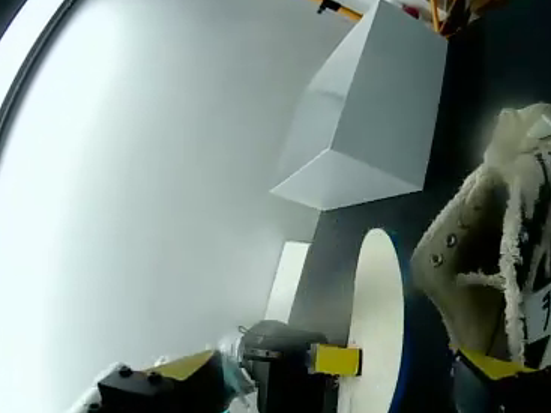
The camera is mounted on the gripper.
### the depth at pixel (90, 98)?
[A] 145.3cm
[B] 307.1cm
[A] 145.3cm

### the depth at the shoe seen at (518, 256)?
[A] 12.5cm
[B] 8.8cm
[A] 12.5cm

### the depth at pixel (164, 105)?
[A] 152.5cm
[B] 92.6cm
[A] 152.5cm

### the depth at pixel (481, 319)?
[A] 7.0cm
[B] 4.3cm
[C] 11.5cm
[D] 18.9cm
[D] 18.9cm

